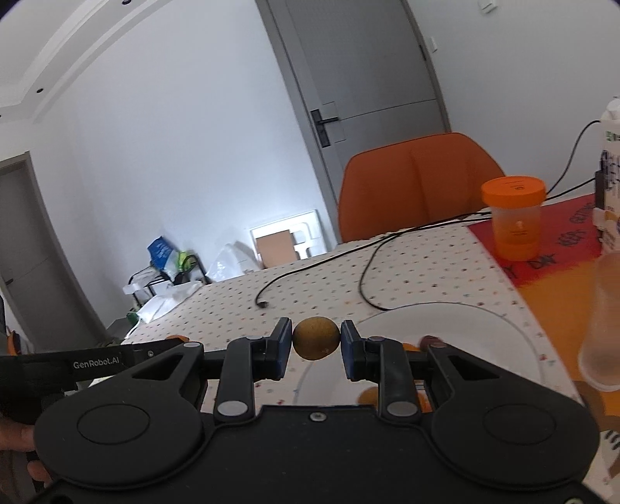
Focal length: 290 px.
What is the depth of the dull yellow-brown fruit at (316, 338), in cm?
13.1
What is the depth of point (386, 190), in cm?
74.0
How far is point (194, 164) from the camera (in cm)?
175.7
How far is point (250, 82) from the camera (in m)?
1.519
